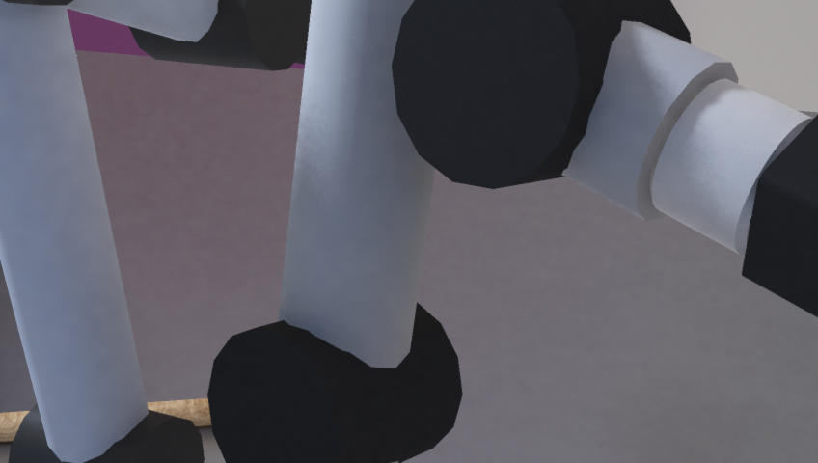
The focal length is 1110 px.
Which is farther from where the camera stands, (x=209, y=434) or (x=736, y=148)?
(x=209, y=434)

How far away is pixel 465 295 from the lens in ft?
4.941

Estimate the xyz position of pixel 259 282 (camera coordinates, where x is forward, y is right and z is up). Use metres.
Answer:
(1.511, -0.203, -0.069)

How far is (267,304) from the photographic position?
1409mm

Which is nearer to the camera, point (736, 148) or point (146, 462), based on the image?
point (736, 148)

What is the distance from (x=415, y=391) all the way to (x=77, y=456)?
194 millimetres

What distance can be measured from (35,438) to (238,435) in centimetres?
14.4

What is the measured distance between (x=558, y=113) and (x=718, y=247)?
157.9cm

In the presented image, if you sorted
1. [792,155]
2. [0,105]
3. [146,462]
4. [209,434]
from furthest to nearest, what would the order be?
[209,434] > [146,462] > [0,105] > [792,155]

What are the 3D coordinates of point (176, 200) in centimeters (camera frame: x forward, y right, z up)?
(203.1, -42.7, 5.8)

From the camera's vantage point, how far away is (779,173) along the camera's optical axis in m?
0.375

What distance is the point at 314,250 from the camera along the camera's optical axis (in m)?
0.518

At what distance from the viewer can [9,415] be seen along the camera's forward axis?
0.947 metres

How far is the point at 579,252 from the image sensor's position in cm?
180.9

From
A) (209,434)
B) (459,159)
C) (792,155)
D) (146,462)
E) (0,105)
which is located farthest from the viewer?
(209,434)

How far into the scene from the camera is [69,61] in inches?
20.56

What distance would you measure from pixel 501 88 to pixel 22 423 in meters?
0.363

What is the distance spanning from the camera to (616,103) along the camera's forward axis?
410mm

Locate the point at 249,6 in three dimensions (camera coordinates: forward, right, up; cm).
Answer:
(59.4, -8.6, 12.1)

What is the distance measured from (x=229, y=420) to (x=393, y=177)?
0.494ft

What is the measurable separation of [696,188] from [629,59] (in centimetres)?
5.5

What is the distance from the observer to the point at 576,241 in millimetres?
1888

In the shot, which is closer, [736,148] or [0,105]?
[736,148]
